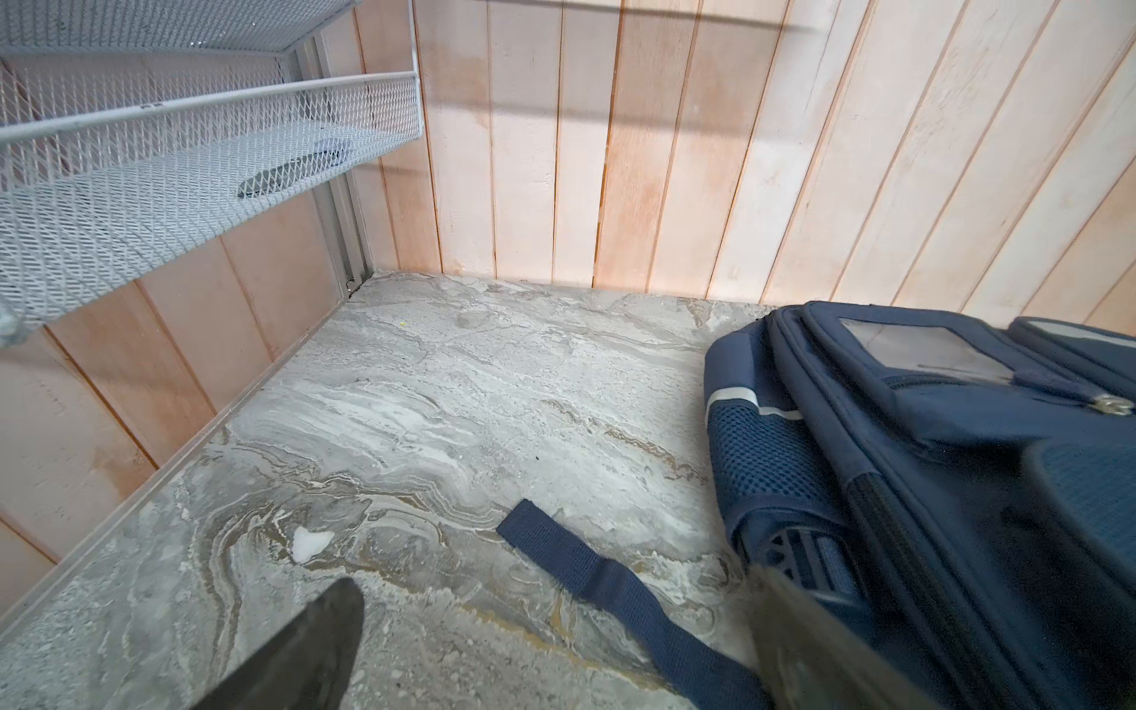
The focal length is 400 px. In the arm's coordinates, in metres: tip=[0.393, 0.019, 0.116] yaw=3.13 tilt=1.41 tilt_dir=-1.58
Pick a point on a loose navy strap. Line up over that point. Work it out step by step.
Loose navy strap: pixel (590, 573)
Going straight down, the gripper lands: below the picture
Gap right in the picture ≈ 0.022 m
Gap up in the picture ≈ 0.059 m
Picture right, in the arm's axes = (cos(yaw), sin(yaw)) = (cos(3.13), sin(3.13)) = (-1.000, 0.012)
Picture up, in the arm's axes = (-sin(yaw), cos(yaw)) = (-0.012, -1.000)
Move = gap right × picture right + gap up × picture up = 0.022 × (-1.000, 0.012) + 0.059 × (-0.012, -1.000) = (-0.023, -0.059) m
Target = tip + move = (0.393, 0.019) + (-0.023, -0.059) = (0.370, -0.040) m
Length of the move = √((-0.023)² + (-0.059)²) = 0.063 m
Lined up before the move (within 0.02 m)? 0.063 ≥ 0.02, so no
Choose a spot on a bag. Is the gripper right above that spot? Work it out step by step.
Bag: pixel (952, 467)
Going straight down, the gripper lands: below the picture
Gap right in the picture ≈ 0.167 m
Gap up in the picture ≈ 0.062 m
Picture right, in the arm's axes = (cos(yaw), sin(yaw)) = (cos(3.13), sin(3.13)) = (-1.000, 0.012)
Picture up, in the arm's axes = (-sin(yaw), cos(yaw)) = (-0.012, -1.000)
Move = gap right × picture right + gap up × picture up = 0.167 × (-1.000, 0.012) + 0.062 × (-0.012, -1.000) = (-0.168, -0.060) m
Target = tip + move = (0.393, 0.019) + (-0.168, -0.060) = (0.225, -0.041) m
Length of the move = √((-0.168)² + (-0.060)²) = 0.178 m
Lined up (within 0.02 m)? 0.178 ≥ 0.02, so no
